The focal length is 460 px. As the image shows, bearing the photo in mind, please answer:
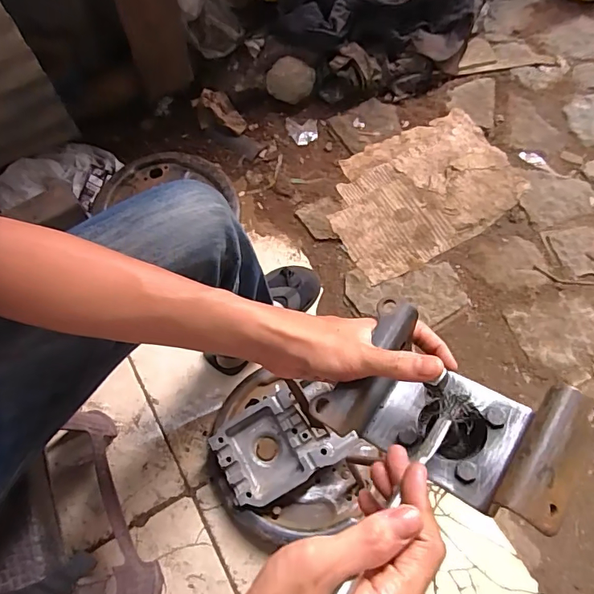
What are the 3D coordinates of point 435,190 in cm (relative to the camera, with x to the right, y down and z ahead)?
(29.2, -22.5, 98.9)

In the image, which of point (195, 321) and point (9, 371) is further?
point (9, 371)

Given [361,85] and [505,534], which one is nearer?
[505,534]

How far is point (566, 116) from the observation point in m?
1.087

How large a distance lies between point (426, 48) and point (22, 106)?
0.844 m

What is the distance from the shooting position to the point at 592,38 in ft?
3.966

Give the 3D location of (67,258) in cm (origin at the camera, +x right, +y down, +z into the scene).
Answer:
(-16.5, -2.8, 32.1)

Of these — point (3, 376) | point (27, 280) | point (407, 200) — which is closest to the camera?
point (27, 280)

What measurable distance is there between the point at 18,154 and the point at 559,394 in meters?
1.042

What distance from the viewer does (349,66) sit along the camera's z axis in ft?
3.385

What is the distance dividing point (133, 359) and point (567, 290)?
0.837 metres

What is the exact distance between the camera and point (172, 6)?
0.890 metres

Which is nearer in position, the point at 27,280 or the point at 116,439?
the point at 27,280

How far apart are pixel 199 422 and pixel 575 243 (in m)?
0.816

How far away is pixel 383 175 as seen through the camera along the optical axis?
3.288ft

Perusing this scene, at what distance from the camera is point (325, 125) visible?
3.483 ft

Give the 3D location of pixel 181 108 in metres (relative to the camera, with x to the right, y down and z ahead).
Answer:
(-0.268, -0.434, 1.047)

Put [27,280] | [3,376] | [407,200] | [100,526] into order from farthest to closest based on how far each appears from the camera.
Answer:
[407,200] > [100,526] > [3,376] > [27,280]

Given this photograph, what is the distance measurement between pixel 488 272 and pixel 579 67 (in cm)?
63.8

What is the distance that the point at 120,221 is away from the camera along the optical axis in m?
0.384

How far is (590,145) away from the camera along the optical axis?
1.052 meters

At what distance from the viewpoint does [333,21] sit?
3.247 feet

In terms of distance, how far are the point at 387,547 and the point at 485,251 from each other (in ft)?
2.669
